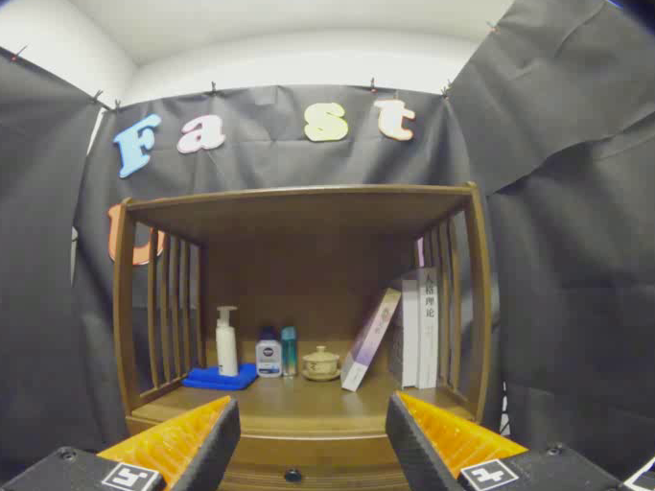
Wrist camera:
1. How much farther into the scene does the spot at pixel column 312, row 418 lie than the drawer knob seen at column 292, row 477? Measure in inches. No need to be exact. Format: JSON
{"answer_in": 4}
2. Would you say the spot at pixel column 448, row 437 is behind the spot at pixel column 129, row 470, depth-wise, from the camera's view? Format: JSON
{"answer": true}
3. How big is the depth gap between the spot at pixel column 519, row 139 and the spot at pixel column 268, row 221? Measure in inches. No need to be exact. Format: JSON
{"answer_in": 13}
4. Quick one: depth of the spot at pixel column 82, row 168? Measure in inches. No need to be exact. Format: JSON
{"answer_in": 43}
5. At what distance from the camera does the spot at pixel column 502, row 467 appear? Measure in inches. No need to be exact. Format: JSON
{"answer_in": 2}
6. Estimate, in the real 3D scene, the distance from the spot at pixel column 312, row 418 to the drawer knob seen at column 292, row 477. Measure in inches. No need to be exact. Format: JSON
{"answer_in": 5}
7. Estimate the real-world distance between the spot at pixel column 268, row 221 and the spot at pixel column 82, row 168. Measure in inches. No need to be exact. Format: JSON
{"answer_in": 49}
8. Judging from the image, how far is the spot at pixel column 448, row 437 from the spot at pixel column 129, row 470? Measure in inches. No need to be exact. Format: JSON
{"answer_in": 5}
